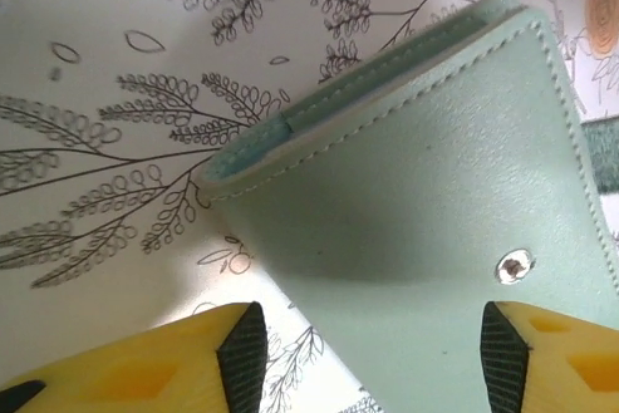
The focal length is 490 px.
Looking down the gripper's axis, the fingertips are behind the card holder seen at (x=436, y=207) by 1.4cm.
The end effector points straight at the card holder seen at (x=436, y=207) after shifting 1.3cm to the right and 1.7cm up.
